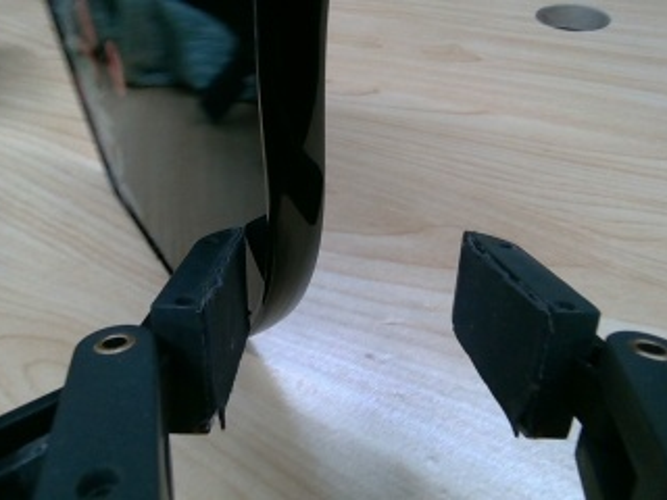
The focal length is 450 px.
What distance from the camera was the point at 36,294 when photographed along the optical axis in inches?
7.04

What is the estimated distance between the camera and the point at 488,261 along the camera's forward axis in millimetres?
91

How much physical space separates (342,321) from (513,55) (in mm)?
233

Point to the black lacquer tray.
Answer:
(290, 157)

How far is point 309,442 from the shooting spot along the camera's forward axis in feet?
0.451

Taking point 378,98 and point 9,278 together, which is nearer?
point 9,278

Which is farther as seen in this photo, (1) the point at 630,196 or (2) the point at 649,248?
(1) the point at 630,196

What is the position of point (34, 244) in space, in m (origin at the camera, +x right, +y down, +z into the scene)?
(-0.136, -0.002, 0.198)

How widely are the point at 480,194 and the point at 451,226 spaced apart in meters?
0.026

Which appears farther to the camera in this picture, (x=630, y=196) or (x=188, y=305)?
(x=630, y=196)

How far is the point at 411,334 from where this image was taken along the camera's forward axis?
0.162 meters

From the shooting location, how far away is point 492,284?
8.8cm

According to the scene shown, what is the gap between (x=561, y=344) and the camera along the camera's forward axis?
7.4cm

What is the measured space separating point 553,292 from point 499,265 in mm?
13

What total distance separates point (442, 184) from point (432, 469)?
12.8 cm

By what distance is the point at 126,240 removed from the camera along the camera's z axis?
0.649 feet

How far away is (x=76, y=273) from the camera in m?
0.186

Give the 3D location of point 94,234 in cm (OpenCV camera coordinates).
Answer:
(-10.9, -0.7, 20.1)
